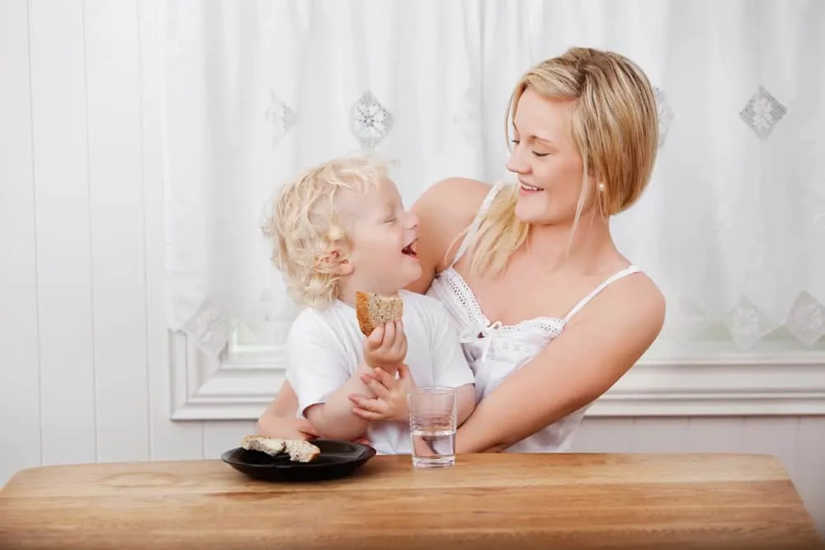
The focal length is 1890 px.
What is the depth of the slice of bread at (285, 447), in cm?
218.4
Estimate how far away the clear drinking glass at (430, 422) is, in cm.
221.7
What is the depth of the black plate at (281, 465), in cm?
215.2
